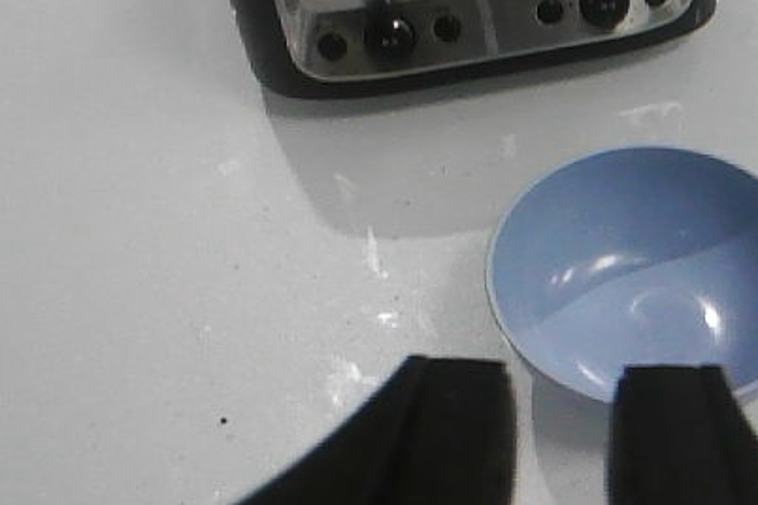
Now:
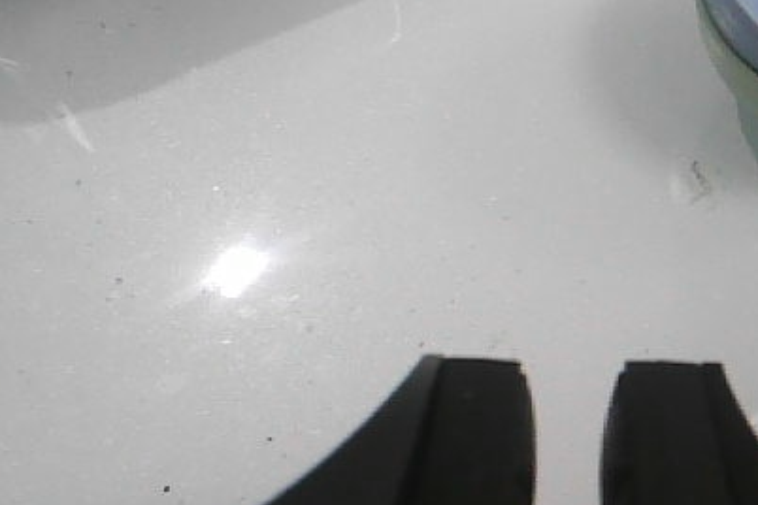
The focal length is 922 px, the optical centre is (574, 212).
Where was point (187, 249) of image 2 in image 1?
hidden
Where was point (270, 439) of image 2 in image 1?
out of view
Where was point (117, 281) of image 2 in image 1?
hidden
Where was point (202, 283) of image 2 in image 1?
hidden
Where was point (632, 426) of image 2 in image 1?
on the gripper
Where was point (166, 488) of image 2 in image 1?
out of view
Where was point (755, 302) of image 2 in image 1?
out of view
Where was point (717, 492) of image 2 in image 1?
on the gripper
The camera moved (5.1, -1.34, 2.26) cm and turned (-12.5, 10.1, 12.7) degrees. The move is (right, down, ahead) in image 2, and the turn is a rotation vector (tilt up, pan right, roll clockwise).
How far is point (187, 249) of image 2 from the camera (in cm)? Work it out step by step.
Same point in image 1: hidden, so can't triangulate
Depth ≈ 37.2 cm
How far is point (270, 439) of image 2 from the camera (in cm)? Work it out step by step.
Same point in image 1: out of view, so can't triangulate
Depth ≈ 33.7 cm
